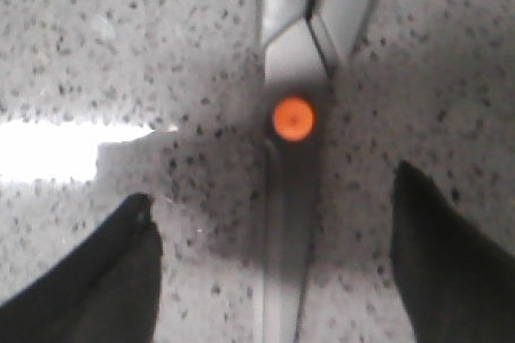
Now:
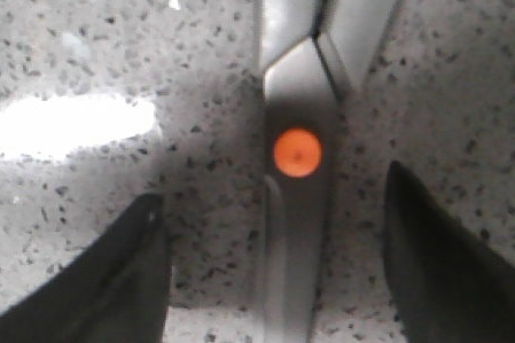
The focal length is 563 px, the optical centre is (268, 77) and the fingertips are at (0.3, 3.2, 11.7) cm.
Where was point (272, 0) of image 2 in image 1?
out of view
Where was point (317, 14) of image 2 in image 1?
out of view
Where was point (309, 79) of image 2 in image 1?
[303, 56]
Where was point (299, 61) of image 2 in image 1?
[295, 39]
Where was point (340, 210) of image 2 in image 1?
[330, 172]
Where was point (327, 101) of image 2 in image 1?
[319, 75]
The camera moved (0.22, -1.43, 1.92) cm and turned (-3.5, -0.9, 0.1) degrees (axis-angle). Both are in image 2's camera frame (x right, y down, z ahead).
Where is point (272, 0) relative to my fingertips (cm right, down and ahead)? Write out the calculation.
In image 1: out of view, so can't triangulate
Depth by eye ≈ 11.4 cm
Right of the camera = (x - centre x) · depth / focal length = (272 - 268) · 11.4 / 563 = 0.1 cm
Down from the camera = (y - centre y) · depth / focal length = (0 - 77) · 11.4 / 563 = -1.6 cm
From the fingertips = (right, down, depth) - fingertips = (0.1, -1.6, 11.4) - (0.3, 3.2, 11.7) = (-0.2, -4.8, -0.3) cm
Between the fingers? no
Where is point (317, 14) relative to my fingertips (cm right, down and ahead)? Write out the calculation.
In image 1: out of view, so can't triangulate
Depth by eye ≈ 11.4 cm
Right of the camera = (x - centre x) · depth / focal length = (317 - 268) · 11.4 / 563 = 1.0 cm
Down from the camera = (y - centre y) · depth / focal length = (14 - 77) · 11.4 / 563 = -1.3 cm
From the fingertips = (right, down, depth) - fingertips = (1.0, -1.3, 11.4) - (0.3, 3.2, 11.7) = (0.7, -4.5, -0.3) cm
Between the fingers? no
